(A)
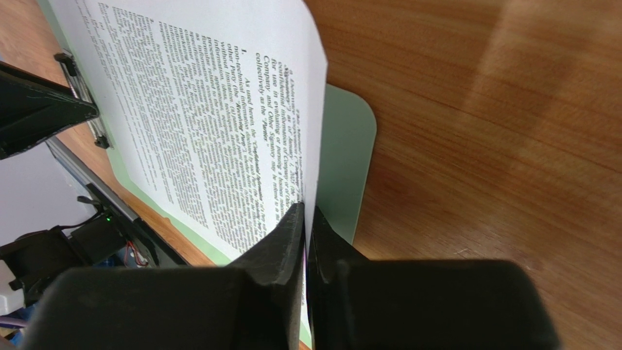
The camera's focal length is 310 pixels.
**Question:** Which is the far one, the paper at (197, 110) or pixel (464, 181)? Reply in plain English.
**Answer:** Ranking the paper at (197, 110) and pixel (464, 181) by depth, the farther comes out as the paper at (197, 110).

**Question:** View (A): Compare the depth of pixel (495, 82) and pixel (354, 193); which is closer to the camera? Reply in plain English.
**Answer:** Between pixel (495, 82) and pixel (354, 193), the one more in the foreground is pixel (495, 82).

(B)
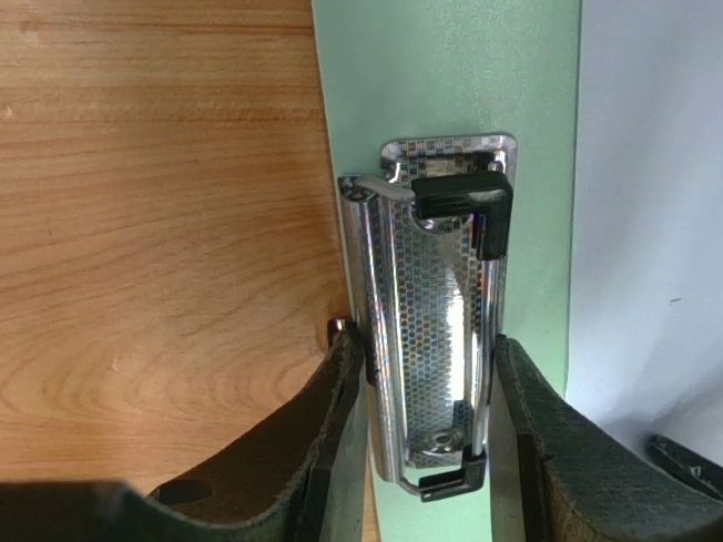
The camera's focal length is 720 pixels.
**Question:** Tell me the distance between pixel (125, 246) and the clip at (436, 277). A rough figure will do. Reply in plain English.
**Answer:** The distance of pixel (125, 246) from the clip at (436, 277) is about 0.05 m.

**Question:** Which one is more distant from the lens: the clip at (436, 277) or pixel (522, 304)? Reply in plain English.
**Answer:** Of the clip at (436, 277) and pixel (522, 304), the camera is farther from pixel (522, 304).

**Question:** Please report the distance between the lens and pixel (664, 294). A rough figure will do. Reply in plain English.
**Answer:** Relative to the camera, pixel (664, 294) sits at a depth of 0.16 m.

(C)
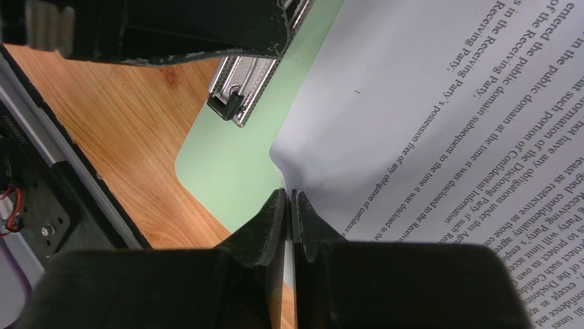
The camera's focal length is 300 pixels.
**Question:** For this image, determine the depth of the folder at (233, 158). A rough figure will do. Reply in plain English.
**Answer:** From where the picture was taken, the folder at (233, 158) is about 0.17 m away.

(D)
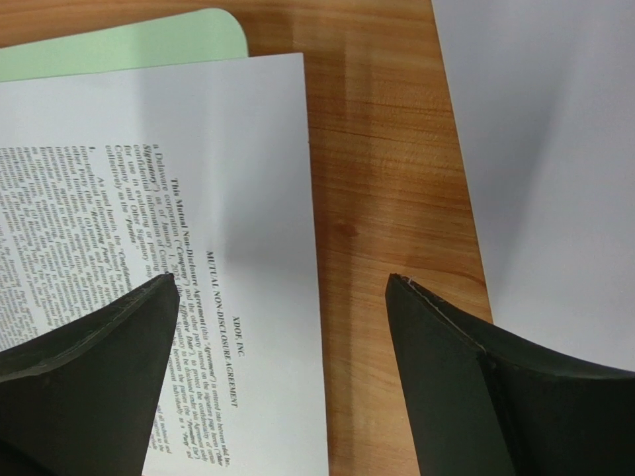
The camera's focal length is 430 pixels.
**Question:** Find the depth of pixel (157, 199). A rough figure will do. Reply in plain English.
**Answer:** Pixel (157, 199) sits 0.18 m from the camera.

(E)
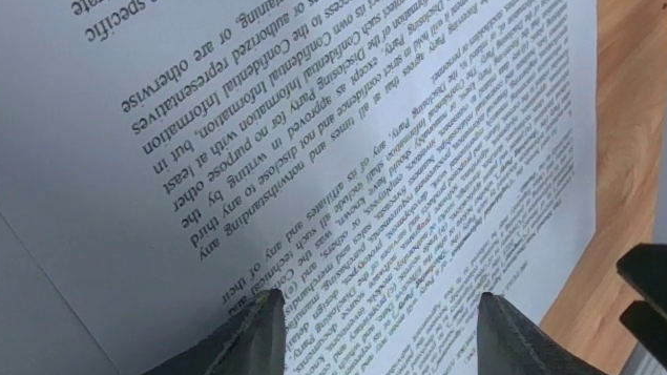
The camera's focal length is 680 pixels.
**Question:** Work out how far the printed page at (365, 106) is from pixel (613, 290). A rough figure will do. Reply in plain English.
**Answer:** The real-world distance between the printed page at (365, 106) and pixel (613, 290) is approximately 0.28 m.

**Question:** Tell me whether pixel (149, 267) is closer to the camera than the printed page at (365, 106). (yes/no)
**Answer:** Yes

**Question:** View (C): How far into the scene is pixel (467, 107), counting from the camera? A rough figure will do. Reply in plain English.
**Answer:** From where the picture was taken, pixel (467, 107) is about 0.11 m away.

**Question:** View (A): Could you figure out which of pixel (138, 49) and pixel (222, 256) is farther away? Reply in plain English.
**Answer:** Out of pixel (138, 49) and pixel (222, 256), the one further from the camera is pixel (222, 256).

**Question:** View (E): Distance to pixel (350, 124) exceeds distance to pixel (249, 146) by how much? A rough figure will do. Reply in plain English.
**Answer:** Relative to the camera, pixel (350, 124) is deeper than pixel (249, 146) by 0.02 m.

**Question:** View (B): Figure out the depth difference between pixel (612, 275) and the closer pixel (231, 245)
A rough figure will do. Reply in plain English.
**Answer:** Measured from the camera, pixel (612, 275) sits behind pixel (231, 245) by 0.02 m.

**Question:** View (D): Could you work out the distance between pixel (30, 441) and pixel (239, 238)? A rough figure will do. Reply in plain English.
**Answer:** The distance of pixel (30, 441) from pixel (239, 238) is about 0.12 m.

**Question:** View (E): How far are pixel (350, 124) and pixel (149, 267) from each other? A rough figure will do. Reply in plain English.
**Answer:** The Euclidean distance from pixel (350, 124) to pixel (149, 267) measures 0.06 m.

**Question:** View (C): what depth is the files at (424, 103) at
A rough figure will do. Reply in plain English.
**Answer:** The files at (424, 103) has a depth from the camera of 0.12 m.

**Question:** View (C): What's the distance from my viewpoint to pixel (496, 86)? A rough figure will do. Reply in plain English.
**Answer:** The distance between the lens and pixel (496, 86) is 0.11 m.

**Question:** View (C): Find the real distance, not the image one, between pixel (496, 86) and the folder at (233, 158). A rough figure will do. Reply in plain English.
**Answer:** The folder at (233, 158) lies at a distance from pixel (496, 86) of about 0.13 m.

